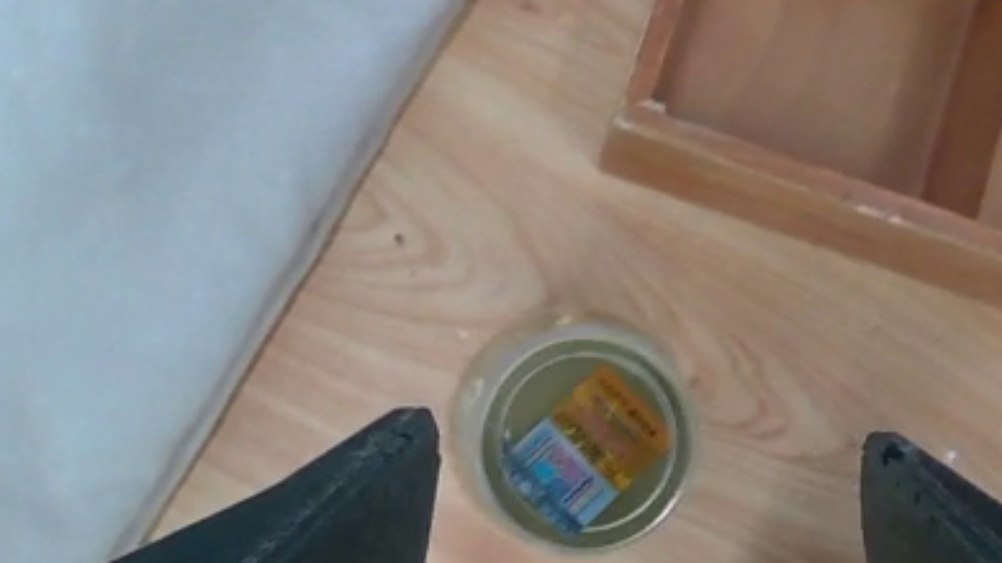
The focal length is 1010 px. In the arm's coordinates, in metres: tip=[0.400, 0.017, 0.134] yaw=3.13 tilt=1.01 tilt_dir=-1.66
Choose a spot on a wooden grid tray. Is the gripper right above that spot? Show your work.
Wooden grid tray: at (933, 68)
Going straight down, the gripper lands at: (593, 452)
Gap right in the image ≈ 0.092 m
Gap up in the image ≈ 0.110 m
Image right, in the arm's axes = (cos(yaw), sin(yaw)) = (cos(3.13), sin(3.13)) = (-1.000, 0.012)
Image up, in the arm's axes = (-sin(yaw), cos(yaw)) = (-0.012, -1.000)
Move = gap right × image right + gap up × image up = 0.092 × (-1.000, 0.012) + 0.110 × (-0.012, -1.000) = (-0.093, -0.109) m
Target = tip + move = (0.400, 0.017) + (-0.093, -0.109) = (0.307, -0.092) m
Length of the move = √((-0.093)² + (-0.109)²) = 0.143 m
Lined up (within 0.02 m)? 0.143 ≥ 0.02, so no
